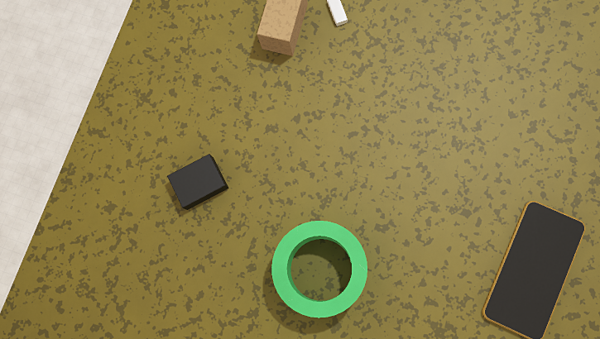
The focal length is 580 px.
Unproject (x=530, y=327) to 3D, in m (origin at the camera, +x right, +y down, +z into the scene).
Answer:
(0.273, 0.188, 0.681)

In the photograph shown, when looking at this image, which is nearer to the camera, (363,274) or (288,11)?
(363,274)

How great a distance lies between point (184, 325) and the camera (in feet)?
2.369

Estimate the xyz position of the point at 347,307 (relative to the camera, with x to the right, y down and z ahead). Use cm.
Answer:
(5.4, 15.8, 66.4)

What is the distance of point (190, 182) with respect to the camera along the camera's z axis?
733mm

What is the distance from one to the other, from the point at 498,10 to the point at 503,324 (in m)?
0.407

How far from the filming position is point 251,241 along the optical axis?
0.736m

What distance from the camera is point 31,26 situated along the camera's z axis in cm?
181.1

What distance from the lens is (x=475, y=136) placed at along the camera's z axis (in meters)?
0.739

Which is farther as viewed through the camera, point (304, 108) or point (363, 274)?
point (304, 108)

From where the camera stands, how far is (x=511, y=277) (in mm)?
694

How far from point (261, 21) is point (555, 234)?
0.450 metres

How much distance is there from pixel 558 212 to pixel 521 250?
6.6cm

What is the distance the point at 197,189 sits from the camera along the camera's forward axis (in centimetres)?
73.0

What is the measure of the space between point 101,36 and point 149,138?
3.770 ft

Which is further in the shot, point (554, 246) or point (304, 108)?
point (304, 108)

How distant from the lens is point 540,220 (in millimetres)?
704
